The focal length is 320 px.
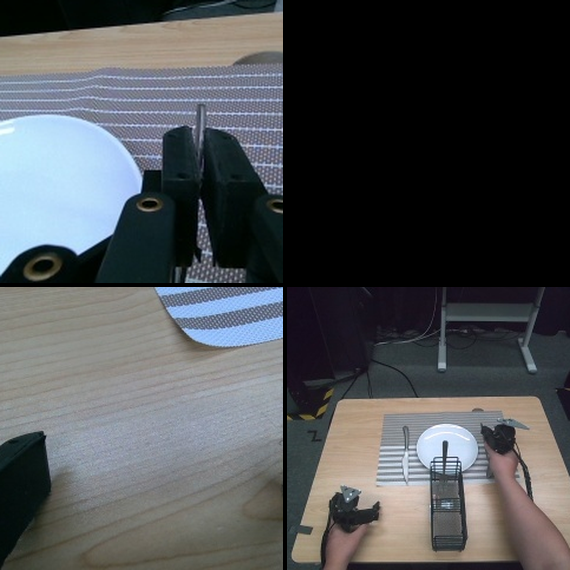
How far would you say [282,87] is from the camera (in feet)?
0.638

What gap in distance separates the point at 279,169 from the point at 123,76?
0.147m

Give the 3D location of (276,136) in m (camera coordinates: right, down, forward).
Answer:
(0.074, -0.002, 0.169)

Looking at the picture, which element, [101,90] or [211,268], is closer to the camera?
[211,268]

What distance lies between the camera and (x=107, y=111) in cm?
23.1

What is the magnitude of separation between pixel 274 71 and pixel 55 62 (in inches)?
8.05

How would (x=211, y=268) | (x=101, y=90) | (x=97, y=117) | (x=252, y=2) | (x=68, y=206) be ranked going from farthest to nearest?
(x=252, y=2) > (x=101, y=90) > (x=97, y=117) > (x=68, y=206) > (x=211, y=268)

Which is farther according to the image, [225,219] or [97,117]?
[97,117]

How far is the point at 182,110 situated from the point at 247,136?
49 millimetres

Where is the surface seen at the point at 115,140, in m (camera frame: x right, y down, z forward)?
(-0.014, -0.001, 0.178)

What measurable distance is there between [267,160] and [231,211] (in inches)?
3.89

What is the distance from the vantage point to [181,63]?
0.813 feet

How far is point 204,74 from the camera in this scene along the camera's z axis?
0.229 meters

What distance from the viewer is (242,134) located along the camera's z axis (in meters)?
0.178

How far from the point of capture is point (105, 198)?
16.5cm

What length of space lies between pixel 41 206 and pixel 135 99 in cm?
9.7

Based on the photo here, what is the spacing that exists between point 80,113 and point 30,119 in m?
0.036

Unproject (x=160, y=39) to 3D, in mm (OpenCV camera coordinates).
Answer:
(18, -93, 285)

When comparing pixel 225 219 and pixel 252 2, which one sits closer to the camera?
pixel 225 219

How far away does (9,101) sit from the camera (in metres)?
0.285

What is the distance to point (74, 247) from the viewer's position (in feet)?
0.504

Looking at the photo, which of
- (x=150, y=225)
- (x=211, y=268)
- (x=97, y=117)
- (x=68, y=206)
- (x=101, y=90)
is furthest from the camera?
(x=101, y=90)

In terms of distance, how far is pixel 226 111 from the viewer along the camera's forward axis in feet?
0.636
